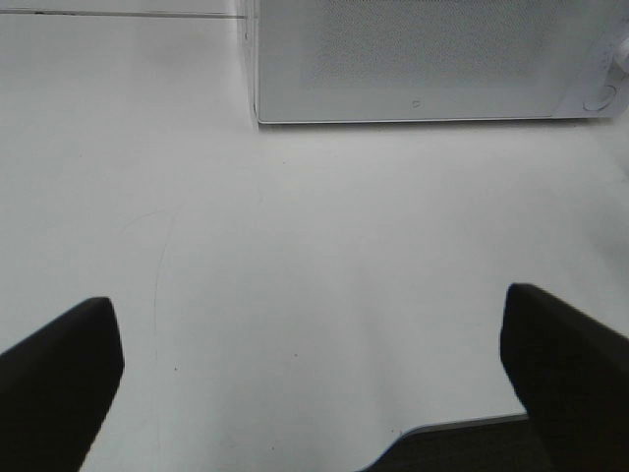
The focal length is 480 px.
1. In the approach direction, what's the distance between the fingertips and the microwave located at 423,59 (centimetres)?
about 41.3 centimetres
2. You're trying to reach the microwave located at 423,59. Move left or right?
right
